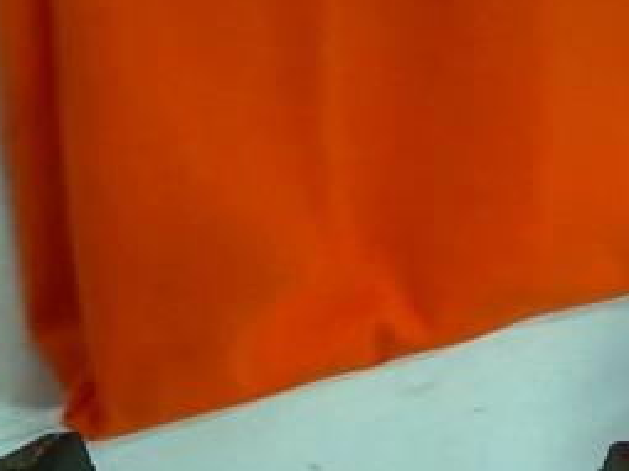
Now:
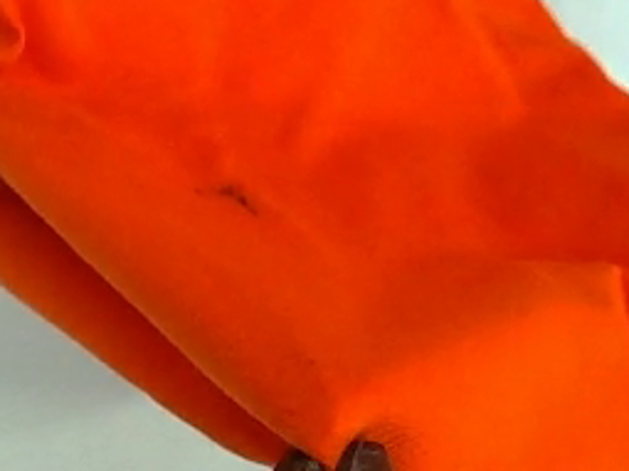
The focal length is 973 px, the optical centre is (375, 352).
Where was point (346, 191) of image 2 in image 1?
out of view
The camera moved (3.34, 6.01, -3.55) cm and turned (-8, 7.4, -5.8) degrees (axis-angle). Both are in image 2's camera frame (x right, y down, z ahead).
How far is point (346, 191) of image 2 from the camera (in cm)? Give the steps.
Match in image 1: out of view, so can't triangulate
Depth ≈ 24.9 cm
